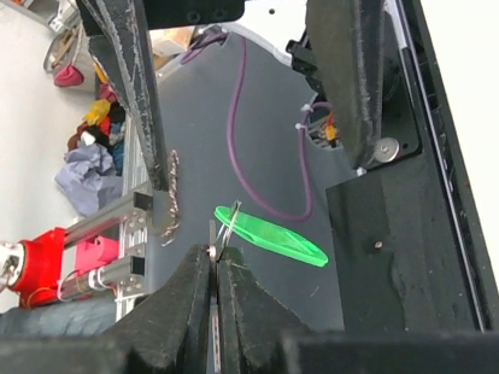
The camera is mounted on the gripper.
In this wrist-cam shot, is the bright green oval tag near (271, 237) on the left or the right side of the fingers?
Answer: Right.
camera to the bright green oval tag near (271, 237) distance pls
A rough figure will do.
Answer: 146mm.
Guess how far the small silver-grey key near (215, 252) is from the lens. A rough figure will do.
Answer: 138mm.
